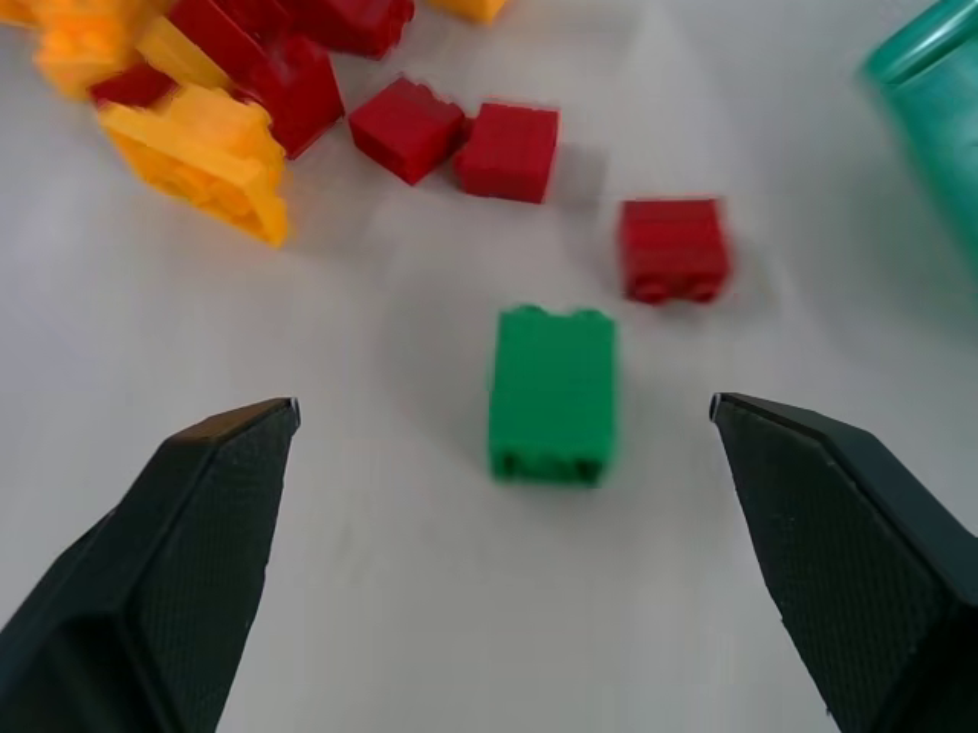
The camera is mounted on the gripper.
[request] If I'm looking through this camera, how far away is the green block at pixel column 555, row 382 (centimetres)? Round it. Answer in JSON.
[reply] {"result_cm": 15}
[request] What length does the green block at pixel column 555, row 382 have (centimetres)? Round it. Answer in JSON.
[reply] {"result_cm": 4}
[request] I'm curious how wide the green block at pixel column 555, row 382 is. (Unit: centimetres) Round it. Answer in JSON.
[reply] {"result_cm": 3}
